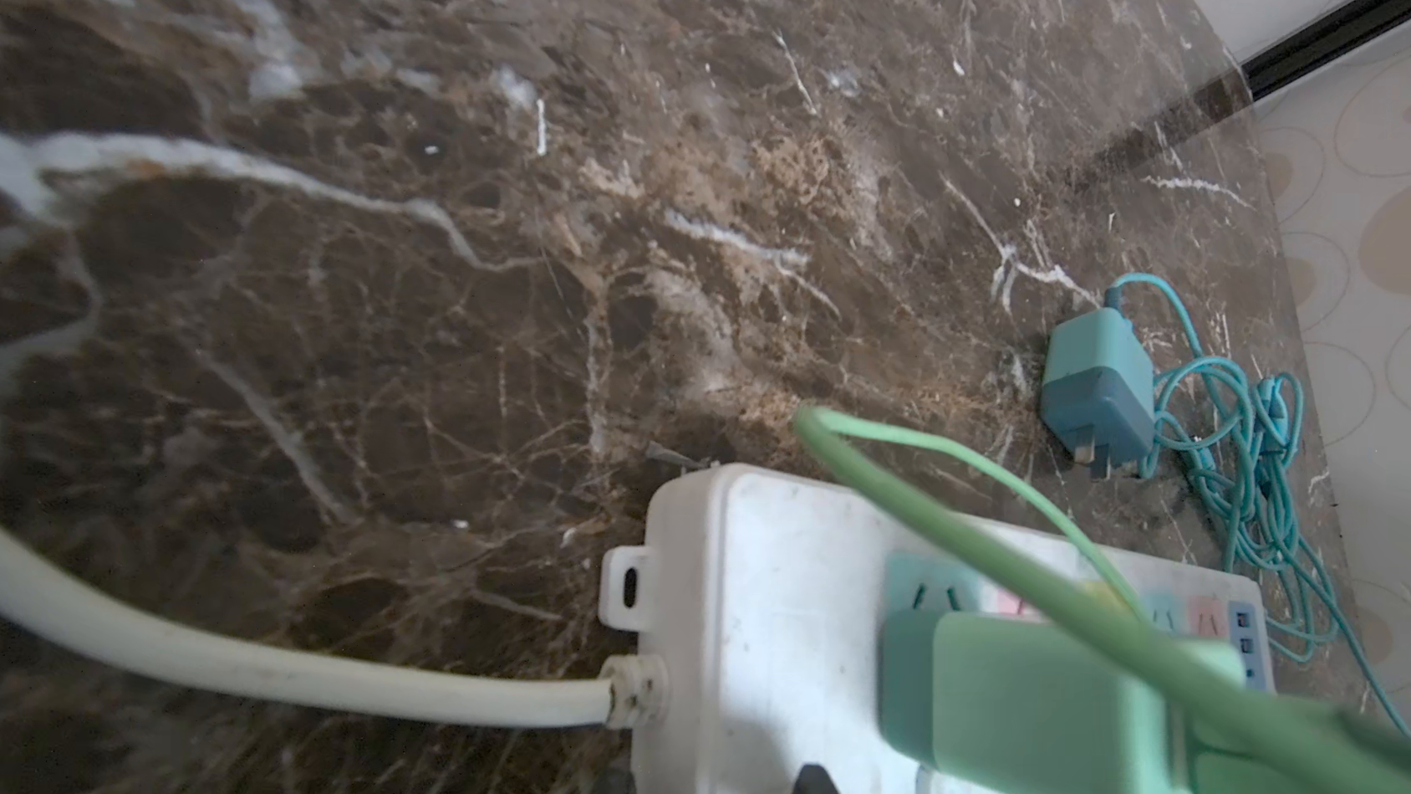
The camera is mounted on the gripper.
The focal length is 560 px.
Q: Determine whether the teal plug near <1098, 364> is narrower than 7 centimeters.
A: Yes
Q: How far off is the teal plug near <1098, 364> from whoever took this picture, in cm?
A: 21.2 centimeters
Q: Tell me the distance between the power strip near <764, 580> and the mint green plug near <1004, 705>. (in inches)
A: 1.7 inches
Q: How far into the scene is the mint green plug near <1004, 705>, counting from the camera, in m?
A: 0.090 meters
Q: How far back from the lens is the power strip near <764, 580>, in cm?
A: 10.1 centimeters
